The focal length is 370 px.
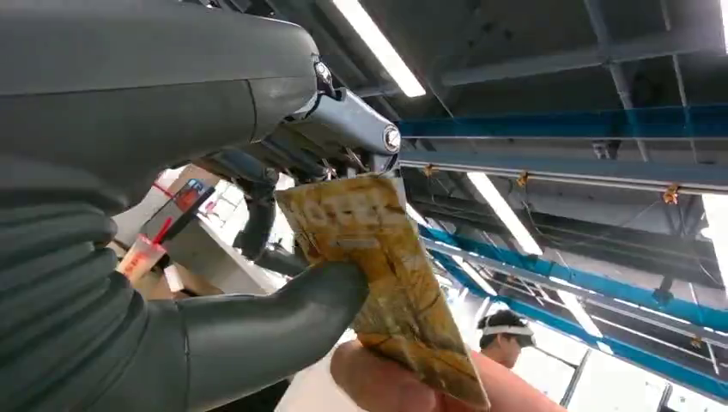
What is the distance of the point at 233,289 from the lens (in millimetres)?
960
